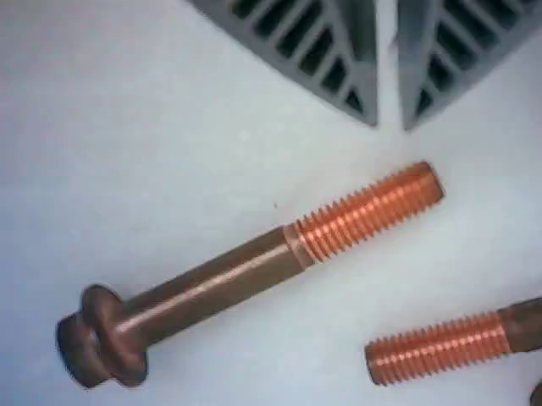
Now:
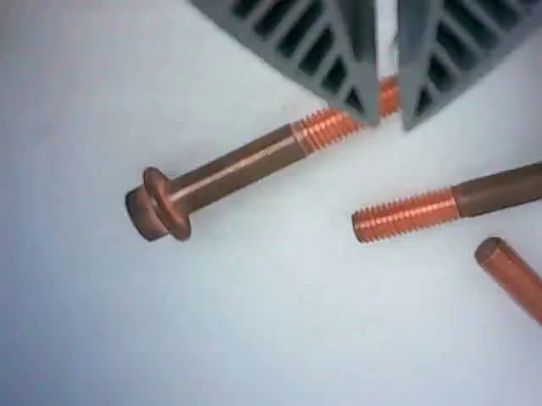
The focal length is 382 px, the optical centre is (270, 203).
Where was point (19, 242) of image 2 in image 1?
out of view
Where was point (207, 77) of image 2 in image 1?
out of view
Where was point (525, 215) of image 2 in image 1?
out of view
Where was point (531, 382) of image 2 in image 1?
out of view
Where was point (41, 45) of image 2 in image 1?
out of view
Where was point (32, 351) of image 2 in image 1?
out of view
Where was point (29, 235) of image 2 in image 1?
out of view
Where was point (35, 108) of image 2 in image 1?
out of view
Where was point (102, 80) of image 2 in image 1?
out of view
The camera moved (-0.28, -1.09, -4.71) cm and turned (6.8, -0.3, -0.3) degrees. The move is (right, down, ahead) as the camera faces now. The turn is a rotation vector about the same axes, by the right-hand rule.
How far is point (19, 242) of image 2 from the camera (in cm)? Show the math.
In image 1: out of view, so can't triangulate
Depth by eye ≈ 23.6 cm
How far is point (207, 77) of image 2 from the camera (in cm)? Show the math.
In image 1: out of view, so can't triangulate
Depth by eye ≈ 26.3 cm
